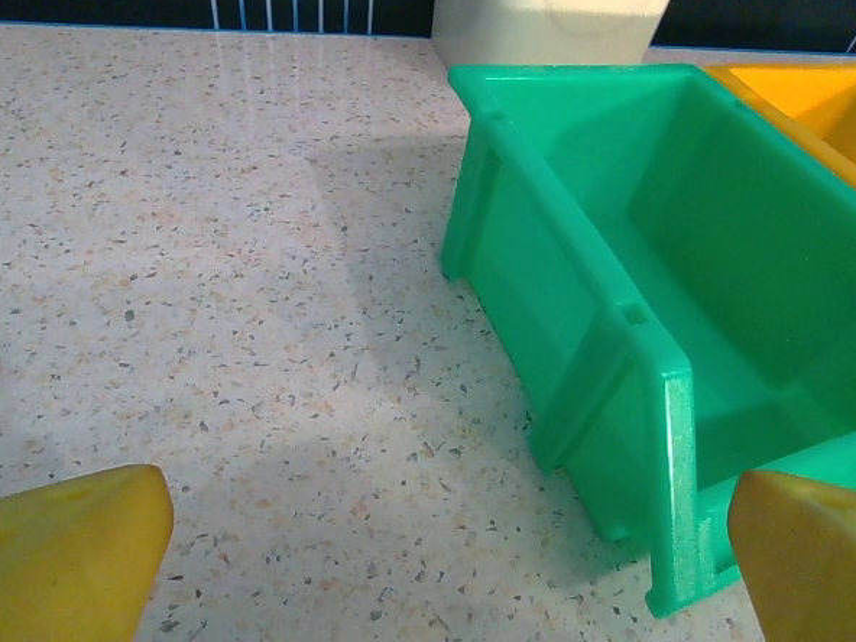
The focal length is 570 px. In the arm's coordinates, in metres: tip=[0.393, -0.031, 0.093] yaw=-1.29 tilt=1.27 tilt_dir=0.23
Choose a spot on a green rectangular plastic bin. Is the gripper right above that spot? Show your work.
Green rectangular plastic bin: at (688, 288)
Spot straight below the gripper: (397, 635)
Offset right in the image ≈ 0.123 m
Offset up in the image ≈ 0.146 m
Image right, in the arm's axes = (cos(yaw), sin(yaw)) = (cos(-1.29), sin(-1.29)) = (0.277, -0.961)
Image up, in the arm's axes = (-sin(yaw), cos(yaw)) = (0.961, 0.277)
Move = offset right × image right + offset up × image up = 0.123 × (0.277, -0.961) + 0.146 × (0.961, 0.277) = (0.174, -0.078) m
New position = tip + move = (0.393, -0.031) + (0.174, -0.078) = (0.567, -0.109) m
Distance to move = √(0.174² + (-0.078)²) = 0.191 m
Lined up (within 0.02 m)? 0.191 ≥ 0.02, so no
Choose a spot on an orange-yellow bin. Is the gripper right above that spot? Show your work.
Orange-yellow bin: at (839, 113)
Spot straight below the gripper: (397, 635)
Offset right in the image ≈ 0.210 m
Offset up in the image ≈ 0.236 m
Image right, in the arm's axes = (cos(yaw), sin(yaw)) = (cos(-1.29), sin(-1.29)) = (0.277, -0.961)
Image up, in the arm's axes = (-sin(yaw), cos(yaw)) = (0.961, 0.277)
Move = offset right × image right + offset up × image up = 0.210 × (0.277, -0.961) + 0.236 × (0.961, 0.277) = (0.285, -0.136) m
New position = tip + move = (0.393, -0.031) + (0.285, -0.136) = (0.678, -0.167) m
Distance to move = √(0.285² + (-0.136)²) = 0.316 m
Lined up (within 0.02 m)? 0.316 ≥ 0.02, so no
